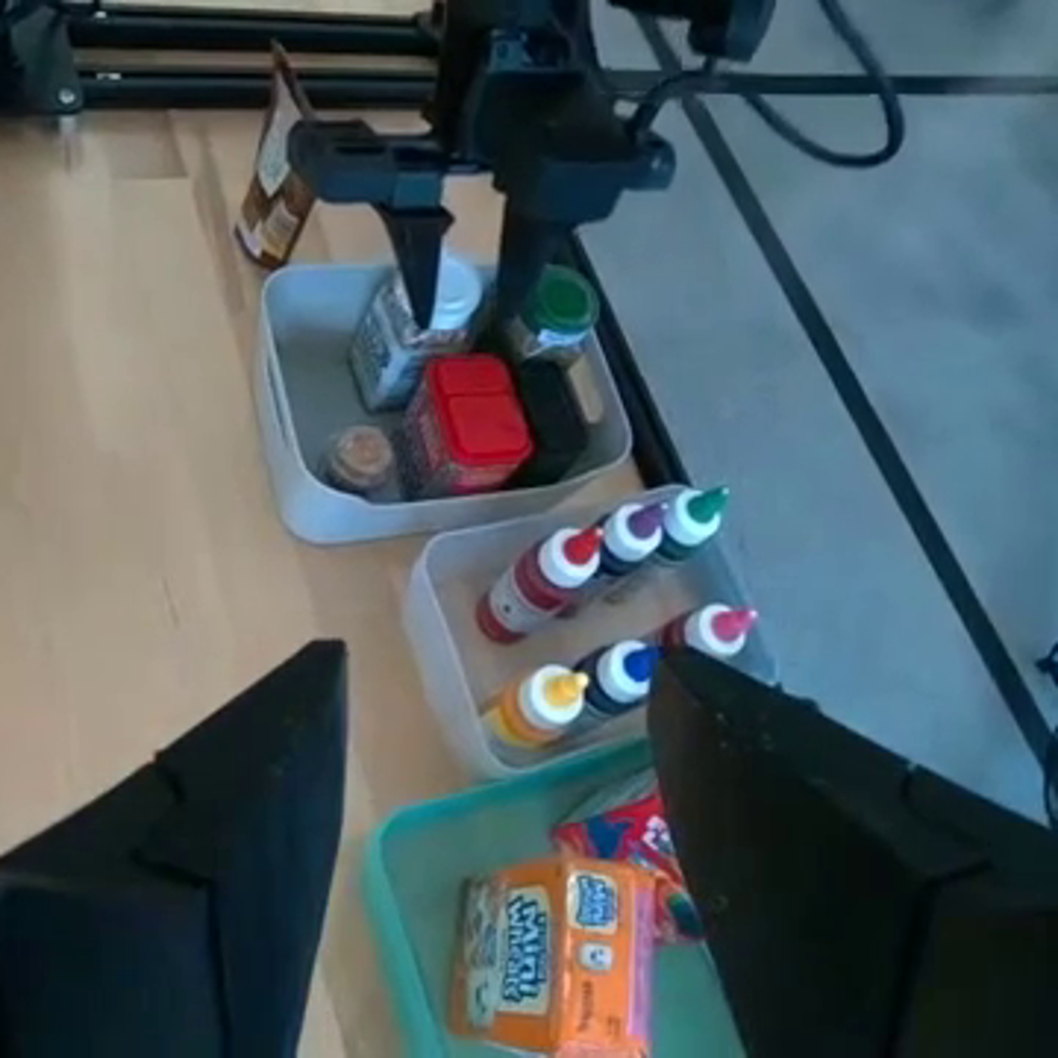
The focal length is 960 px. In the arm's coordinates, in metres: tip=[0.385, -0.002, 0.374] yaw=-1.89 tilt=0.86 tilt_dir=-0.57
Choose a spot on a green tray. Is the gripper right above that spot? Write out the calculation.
Green tray: at (468, 839)
Where the gripper would land: (208, 924)
Offset right in the image ~ 0.127 m
Offset up in the image ~ 0.044 m
Image right, in the arm's axes = (cos(yaw), sin(yaw)) = (cos(-1.89), sin(-1.89)) = (-0.314, -0.949)
Image up, in the arm's axes = (-sin(yaw), cos(yaw)) = (0.949, -0.314)
Move = offset right * image right + offset up * image up = 0.127 * (-0.314, -0.949) + 0.044 * (0.949, -0.314) = (0.002, -0.134) m
New position = tip + move = (0.385, -0.002) + (0.002, -0.134) = (0.387, -0.136) m
Length of the move = sqrt(0.002**2 + (-0.134)**2) = 0.134 m
Lined up (within 0.02 m)? 0.134 >= 0.02, so no
